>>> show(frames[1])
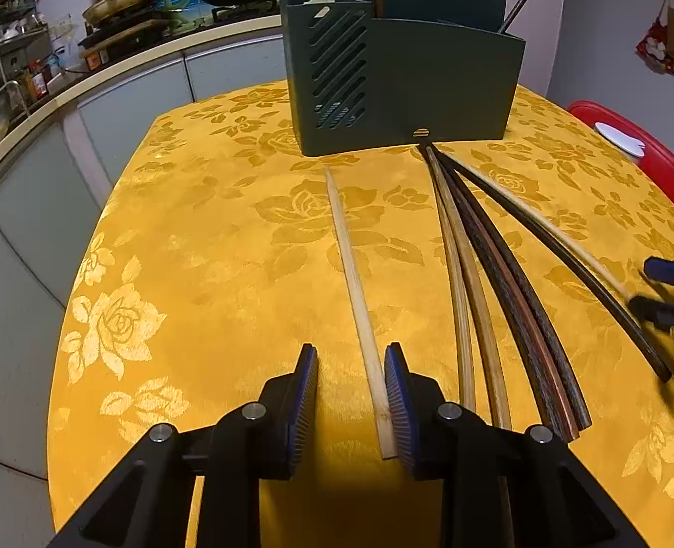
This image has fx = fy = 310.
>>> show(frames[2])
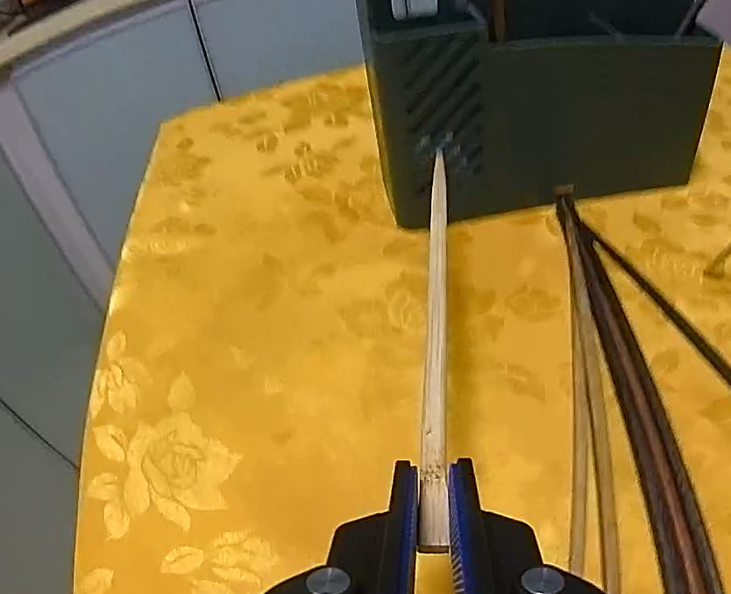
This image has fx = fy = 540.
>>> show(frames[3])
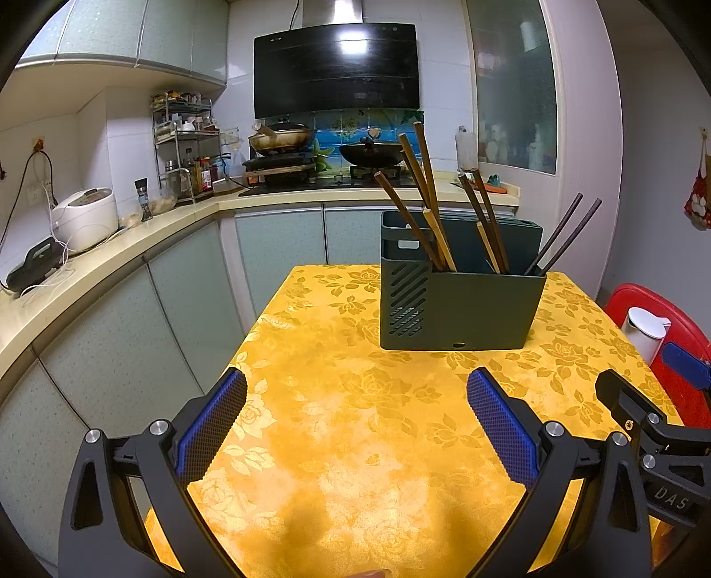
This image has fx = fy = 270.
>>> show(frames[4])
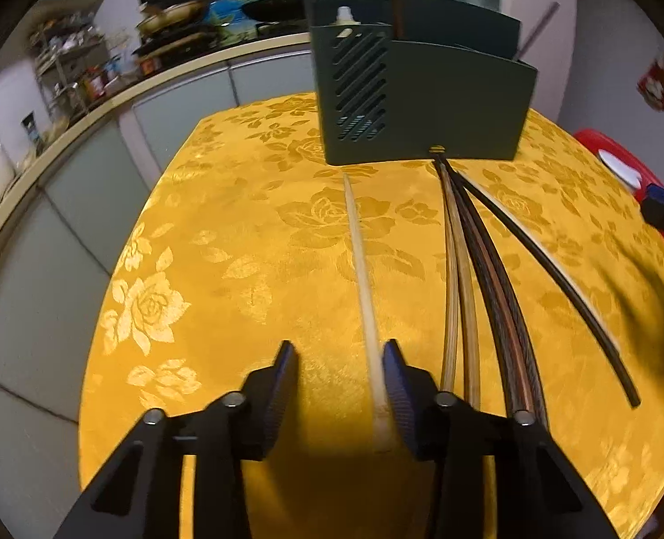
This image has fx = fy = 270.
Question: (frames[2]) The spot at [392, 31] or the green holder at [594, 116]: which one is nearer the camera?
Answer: spot at [392, 31]

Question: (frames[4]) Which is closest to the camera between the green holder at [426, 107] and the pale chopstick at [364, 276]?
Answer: pale chopstick

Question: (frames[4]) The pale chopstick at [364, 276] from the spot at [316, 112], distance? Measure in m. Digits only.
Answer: 0.284

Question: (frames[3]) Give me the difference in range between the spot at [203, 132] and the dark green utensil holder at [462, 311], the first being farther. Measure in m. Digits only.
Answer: 0.784

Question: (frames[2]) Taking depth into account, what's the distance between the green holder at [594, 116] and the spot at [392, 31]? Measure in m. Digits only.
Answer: 0.128

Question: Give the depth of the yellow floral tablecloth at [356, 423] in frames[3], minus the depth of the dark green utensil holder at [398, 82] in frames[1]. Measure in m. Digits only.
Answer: 0.052

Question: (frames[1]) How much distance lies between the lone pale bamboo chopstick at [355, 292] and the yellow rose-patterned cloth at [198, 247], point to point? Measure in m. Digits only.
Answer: 0.105

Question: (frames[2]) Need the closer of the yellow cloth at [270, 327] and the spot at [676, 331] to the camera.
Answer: spot at [676, 331]

